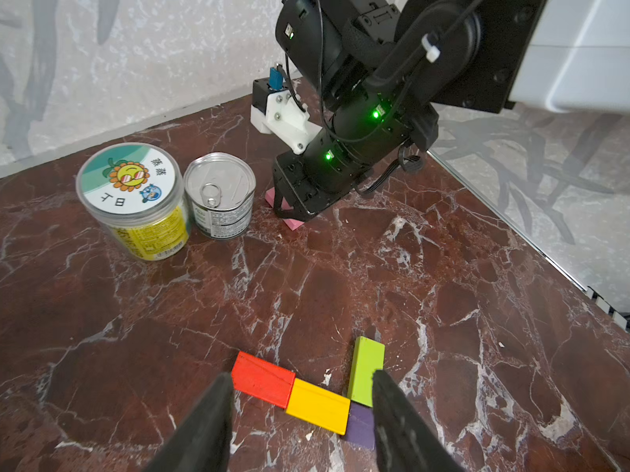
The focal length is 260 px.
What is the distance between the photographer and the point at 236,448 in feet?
0.767

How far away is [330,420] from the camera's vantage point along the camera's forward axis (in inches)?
9.94

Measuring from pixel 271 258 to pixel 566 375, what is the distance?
0.415m

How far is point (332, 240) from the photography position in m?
0.366

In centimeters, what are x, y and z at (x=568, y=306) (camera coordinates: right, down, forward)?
(38.9, 10.1, 42.6)

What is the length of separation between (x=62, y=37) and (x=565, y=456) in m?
0.713

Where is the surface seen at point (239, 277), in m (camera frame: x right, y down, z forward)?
(-0.089, 0.045, 0.307)

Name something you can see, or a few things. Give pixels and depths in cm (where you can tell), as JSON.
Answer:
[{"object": "silver can", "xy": [221, 196], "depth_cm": 28.0}, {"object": "pink block", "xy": [292, 223]}]

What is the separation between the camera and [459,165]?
0.580 metres

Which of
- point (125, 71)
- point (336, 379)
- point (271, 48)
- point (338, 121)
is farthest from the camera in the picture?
point (271, 48)

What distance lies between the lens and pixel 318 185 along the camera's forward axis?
268 millimetres

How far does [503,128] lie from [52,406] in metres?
0.709

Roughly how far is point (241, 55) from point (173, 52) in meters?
0.120

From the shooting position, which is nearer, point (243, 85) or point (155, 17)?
point (155, 17)

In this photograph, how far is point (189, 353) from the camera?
257mm

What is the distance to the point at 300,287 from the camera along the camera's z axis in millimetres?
321

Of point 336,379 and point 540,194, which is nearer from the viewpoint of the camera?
point 336,379

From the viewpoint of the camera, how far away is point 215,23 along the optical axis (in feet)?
1.258
